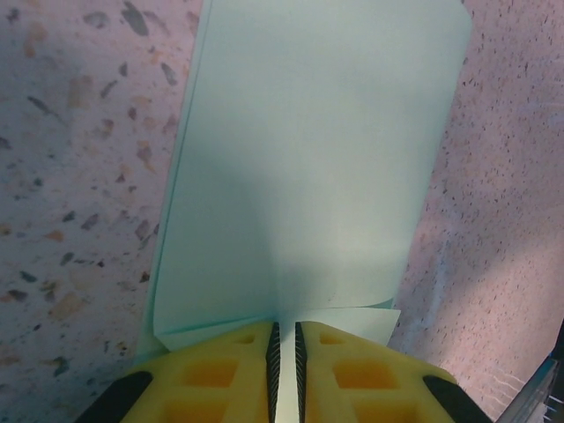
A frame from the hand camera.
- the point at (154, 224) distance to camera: 66 mm
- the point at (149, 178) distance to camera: 63 mm
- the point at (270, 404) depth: 82 mm
